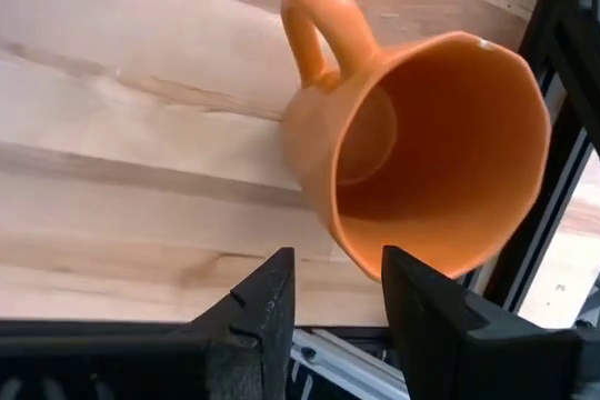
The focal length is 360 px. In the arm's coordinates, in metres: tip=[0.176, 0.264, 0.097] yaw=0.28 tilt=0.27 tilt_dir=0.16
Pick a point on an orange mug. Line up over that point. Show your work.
Orange mug: pixel (422, 145)
Spot straight below the gripper: (329, 242)
Gap right in the picture ≈ 0.074 m
Gap up in the picture ≈ 0.014 m
Picture right, in the arm's axes = (cos(yaw), sin(yaw)) = (cos(0.28), sin(0.28)) = (0.961, 0.276)
Picture up, in the arm's axes = (-sin(yaw), cos(yaw)) = (-0.276, 0.961)
Move = gap right × picture right + gap up × picture up = 0.074 × (0.961, 0.276) + 0.014 × (-0.276, 0.961) = (0.067, 0.034) m
New position = tip + move = (0.176, 0.264) + (0.067, 0.034) = (0.243, 0.298) m
Distance to move = √(0.067² + 0.034²) = 0.075 m
Lined up already (within 0.02 m)? 0.075 ≥ 0.02, so no
